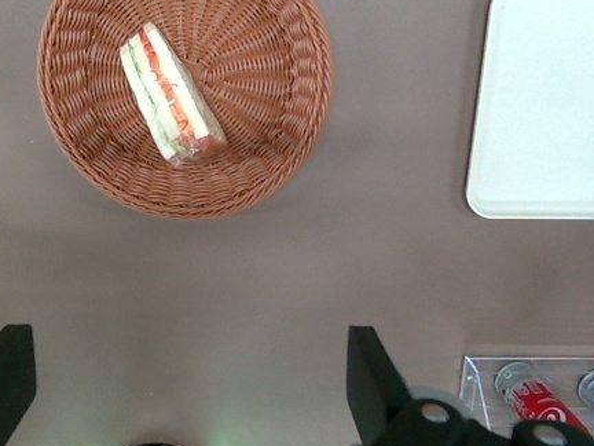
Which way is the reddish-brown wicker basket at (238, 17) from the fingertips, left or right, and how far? 2 centimetres right, more or less.
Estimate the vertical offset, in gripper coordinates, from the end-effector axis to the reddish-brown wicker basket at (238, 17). You'd move 14 centimetres up.
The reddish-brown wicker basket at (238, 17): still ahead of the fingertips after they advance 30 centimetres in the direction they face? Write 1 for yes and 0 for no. 1
